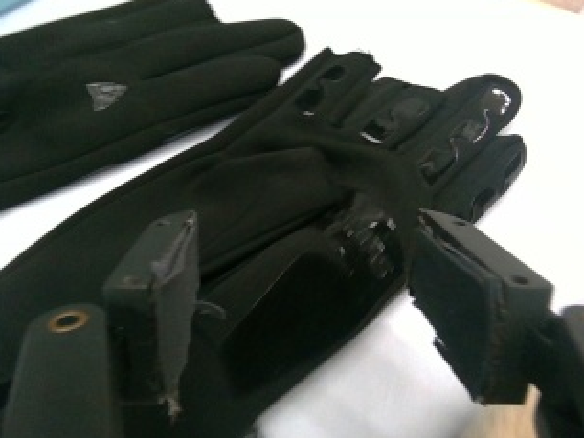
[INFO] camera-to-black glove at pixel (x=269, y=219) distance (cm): 13.5
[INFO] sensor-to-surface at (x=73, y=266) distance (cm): 12.8
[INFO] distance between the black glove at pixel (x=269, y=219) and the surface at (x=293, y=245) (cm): 1.5
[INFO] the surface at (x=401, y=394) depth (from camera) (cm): 12.9
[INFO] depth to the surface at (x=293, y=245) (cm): 12.4
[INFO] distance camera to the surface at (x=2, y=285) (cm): 12.2
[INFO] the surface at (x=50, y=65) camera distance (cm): 17.9
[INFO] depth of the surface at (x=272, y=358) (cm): 10.6
